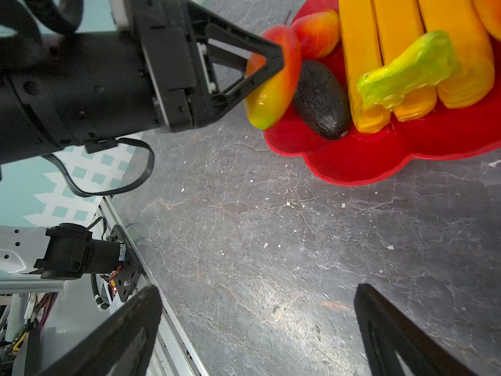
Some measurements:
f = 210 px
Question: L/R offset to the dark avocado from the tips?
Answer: For the dark avocado: 2.6 in to the right.

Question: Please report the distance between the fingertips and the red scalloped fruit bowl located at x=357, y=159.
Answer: Around 6.1 in, I'd say.

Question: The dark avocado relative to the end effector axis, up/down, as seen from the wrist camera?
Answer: 2.3 in up in the tool frame.

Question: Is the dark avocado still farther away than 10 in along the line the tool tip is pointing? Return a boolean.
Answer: false

